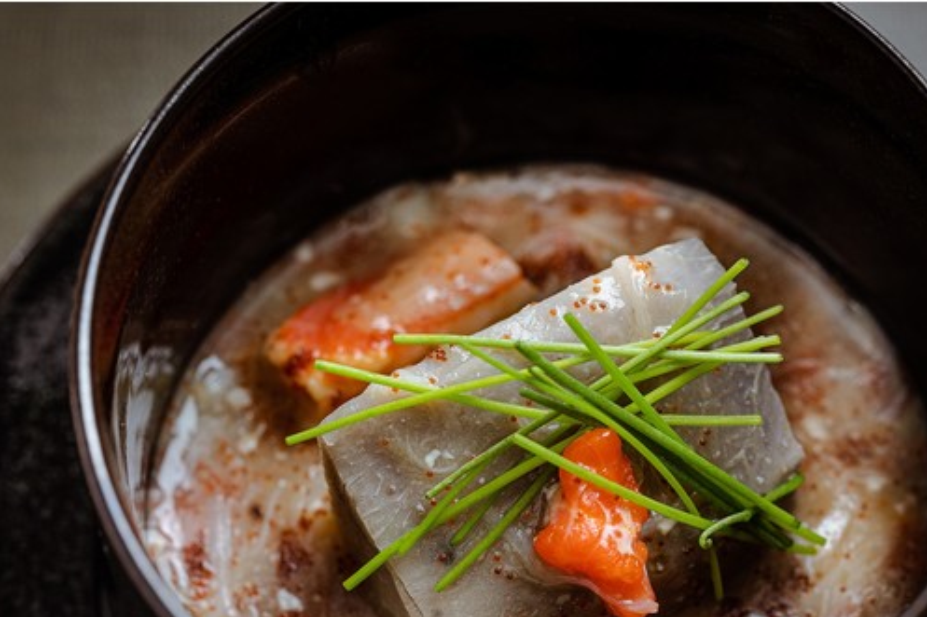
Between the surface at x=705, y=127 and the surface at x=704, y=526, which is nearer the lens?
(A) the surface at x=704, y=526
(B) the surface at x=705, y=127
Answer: A
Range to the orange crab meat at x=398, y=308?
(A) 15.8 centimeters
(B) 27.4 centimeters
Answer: B
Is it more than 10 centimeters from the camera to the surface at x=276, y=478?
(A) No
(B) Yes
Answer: B
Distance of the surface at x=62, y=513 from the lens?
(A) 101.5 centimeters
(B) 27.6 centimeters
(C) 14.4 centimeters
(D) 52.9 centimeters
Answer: B
